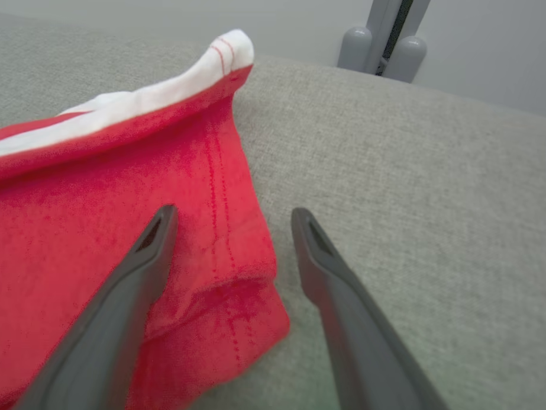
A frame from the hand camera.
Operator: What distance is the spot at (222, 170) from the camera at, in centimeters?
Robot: 12.4 cm
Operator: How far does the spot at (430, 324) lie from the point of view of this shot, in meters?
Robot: 0.100 m
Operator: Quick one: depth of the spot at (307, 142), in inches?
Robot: 5.6 in
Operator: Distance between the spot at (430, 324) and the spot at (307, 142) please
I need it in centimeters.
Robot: 8.9 cm
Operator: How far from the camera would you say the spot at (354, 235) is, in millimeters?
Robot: 116 mm
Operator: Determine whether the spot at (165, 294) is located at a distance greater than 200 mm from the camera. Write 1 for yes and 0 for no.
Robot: 0
